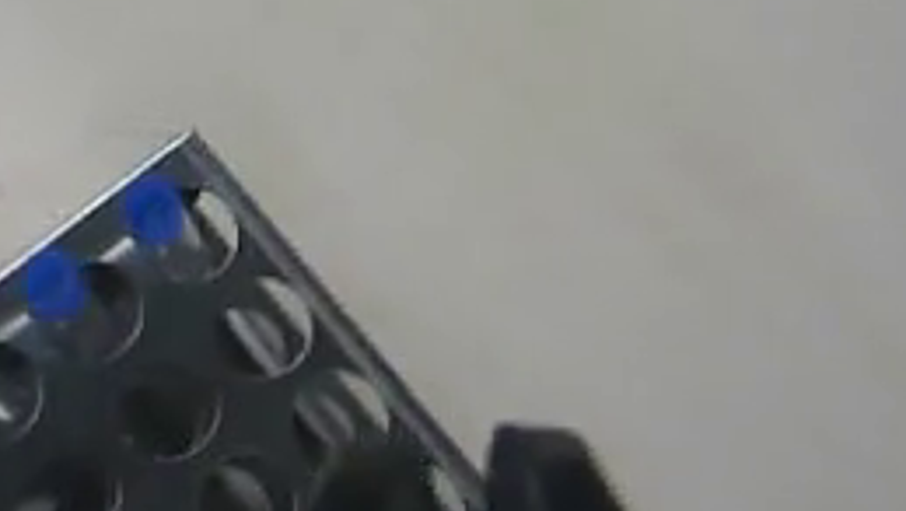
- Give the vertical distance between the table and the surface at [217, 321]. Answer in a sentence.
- It's 85 mm up.
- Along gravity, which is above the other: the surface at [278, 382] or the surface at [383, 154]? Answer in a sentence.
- It's the surface at [278, 382].
